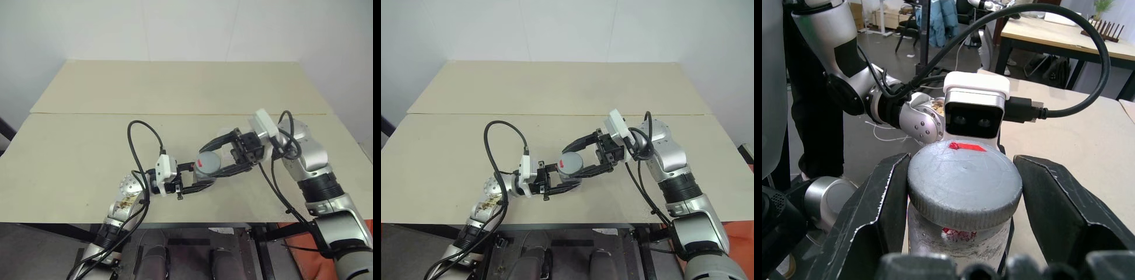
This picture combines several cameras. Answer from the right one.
- How far does the lid at pixel 964,179 lie from the point of view of this shot? Reply in plain English.
- Maybe 87 millimeters.
- Tell me the distance from the viewpoint to the surface at 996,210. Reply in plain English.
- 77 millimeters or so.
- Identify the one closer to the camera: the surface at 918,164 or the surface at 883,118. Reply in plain English.
- Going with the surface at 918,164.
- Looking at this photo, is the surface at 1046,198 or the surface at 1106,268 farther from where the picture was taken? Reply in plain English.
- The surface at 1046,198, by depth.
- Is the surface at 974,210 or the surface at 925,112 the nearer one? Reply in plain English.
- The closer one is the surface at 974,210.
- Not the pixel distance, the real one: how far is the lid at pixel 964,179 from the surface at 1046,198? Reply in plain English.
- Roughly 29 millimeters.
- Estimate, in the real 3D scene, the distance from the surface at 883,118 to the surface at 918,164. Reply in plain English.
- The distance is about 250 millimeters.
